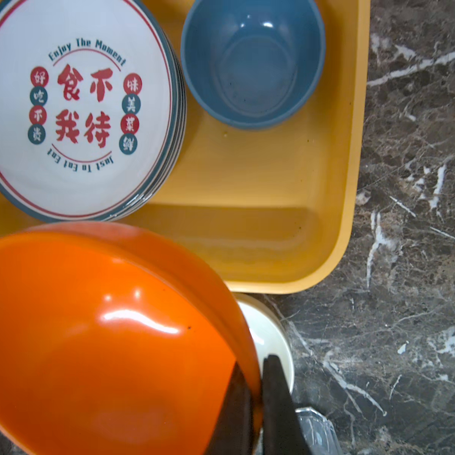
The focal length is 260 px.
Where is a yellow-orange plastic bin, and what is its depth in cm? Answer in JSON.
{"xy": [254, 201], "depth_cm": 25.4}
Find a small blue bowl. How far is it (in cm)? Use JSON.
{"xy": [254, 44], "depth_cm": 23.5}
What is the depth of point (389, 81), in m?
0.239
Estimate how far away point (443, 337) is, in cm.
25.2
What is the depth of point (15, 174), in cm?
23.7
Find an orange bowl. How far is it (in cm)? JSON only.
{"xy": [97, 335], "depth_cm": 12.3}
